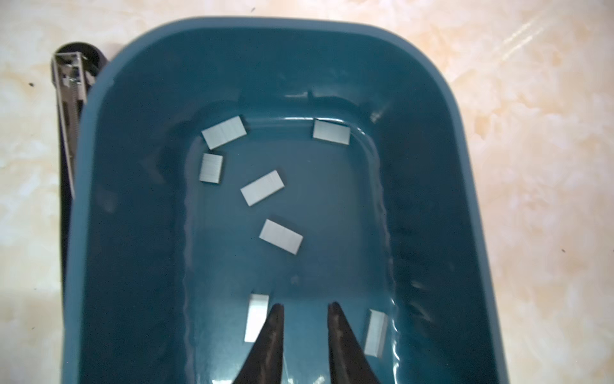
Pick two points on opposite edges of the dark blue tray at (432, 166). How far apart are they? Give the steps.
Physical size: about 21.0 cm
Edge pixels: (61, 200), (477, 200)
Size in pixels = 477 - 61 = 416 px
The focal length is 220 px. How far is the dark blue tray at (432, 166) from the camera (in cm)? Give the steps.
Depth = focal length * physical size / size in pixels = 220 * 21.0 / 416 = 11.1 cm
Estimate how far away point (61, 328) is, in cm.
12.7
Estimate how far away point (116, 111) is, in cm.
9.1
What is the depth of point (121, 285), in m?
0.090
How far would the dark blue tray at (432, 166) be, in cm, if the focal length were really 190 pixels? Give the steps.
Depth = focal length * physical size / size in pixels = 190 * 21.0 / 416 = 9.6 cm
